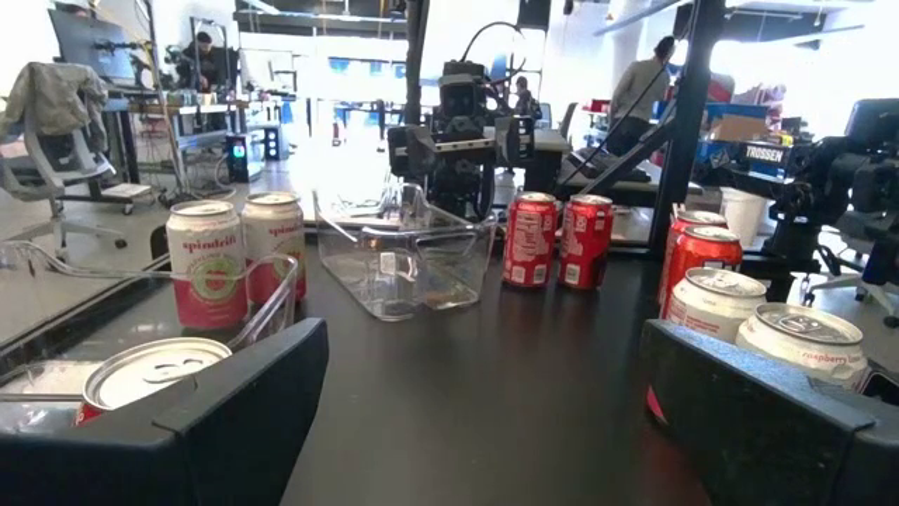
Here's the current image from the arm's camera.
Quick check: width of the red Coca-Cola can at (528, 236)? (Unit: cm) 6cm.
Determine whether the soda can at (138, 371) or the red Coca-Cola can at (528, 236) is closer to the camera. The soda can.
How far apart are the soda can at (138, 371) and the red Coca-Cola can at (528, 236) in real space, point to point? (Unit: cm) 45cm.
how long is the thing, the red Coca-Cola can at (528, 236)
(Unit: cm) 12cm.
